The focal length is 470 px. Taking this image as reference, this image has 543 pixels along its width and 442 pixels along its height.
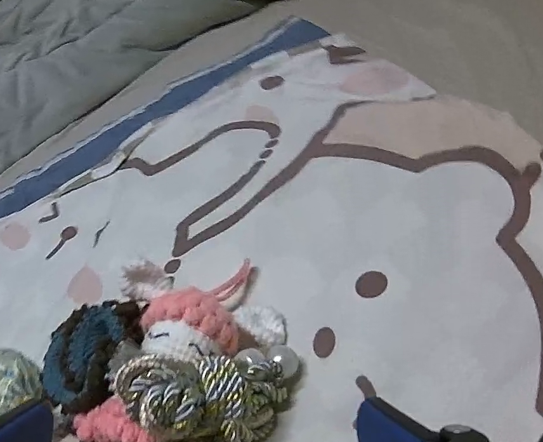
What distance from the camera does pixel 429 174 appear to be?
317 mm

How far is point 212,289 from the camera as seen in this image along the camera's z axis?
0.291 metres

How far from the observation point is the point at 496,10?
0.488 metres

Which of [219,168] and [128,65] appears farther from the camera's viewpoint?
[128,65]

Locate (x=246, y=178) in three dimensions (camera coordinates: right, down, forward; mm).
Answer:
(-19, -34, 374)

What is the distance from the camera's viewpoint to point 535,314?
0.746 ft

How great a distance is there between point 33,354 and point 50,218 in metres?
0.152

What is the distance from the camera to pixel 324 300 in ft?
0.907

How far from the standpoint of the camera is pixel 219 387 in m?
0.194

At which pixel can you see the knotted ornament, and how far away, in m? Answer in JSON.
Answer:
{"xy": [198, 394], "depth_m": 0.185}

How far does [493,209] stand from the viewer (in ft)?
0.927

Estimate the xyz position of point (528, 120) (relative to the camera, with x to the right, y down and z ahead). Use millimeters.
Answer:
(217, -90, 351)

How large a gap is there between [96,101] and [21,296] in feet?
1.084

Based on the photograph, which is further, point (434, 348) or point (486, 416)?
point (434, 348)

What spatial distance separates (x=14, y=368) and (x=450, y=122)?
14.00 inches

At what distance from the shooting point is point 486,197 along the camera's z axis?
290 mm

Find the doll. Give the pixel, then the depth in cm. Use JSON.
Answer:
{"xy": [192, 330], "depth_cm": 23.7}

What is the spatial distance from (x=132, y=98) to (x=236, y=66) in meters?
0.147

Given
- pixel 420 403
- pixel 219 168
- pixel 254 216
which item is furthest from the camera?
pixel 219 168
